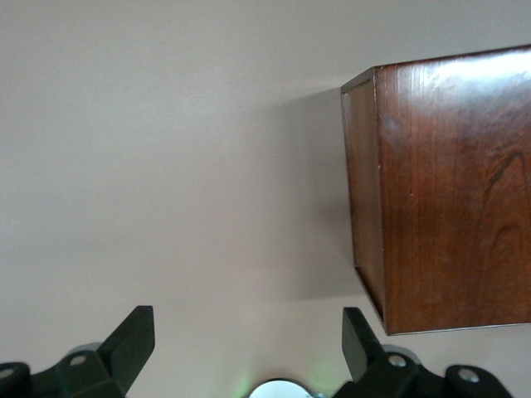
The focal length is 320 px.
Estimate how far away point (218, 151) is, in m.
0.60
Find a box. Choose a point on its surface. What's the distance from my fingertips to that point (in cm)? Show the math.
Where the fingertips would meet: pixel (247, 324), depth ~ 16.4 cm
Box: pixel (449, 191), depth ~ 38.1 cm
Ahead = object depth - fingertip depth = 38.1 - 16.4 = 21.7 cm
Right of the fingertips ~ 22.6 cm
Down from the fingertips ~ -7.6 cm
Total distance = sqrt(ahead**2 + right**2 + down**2) = sqrt(21.7**2 + 22.6**2 + (-7.6)**2) = 32.2 cm
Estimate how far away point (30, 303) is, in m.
0.69
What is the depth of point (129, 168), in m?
0.61
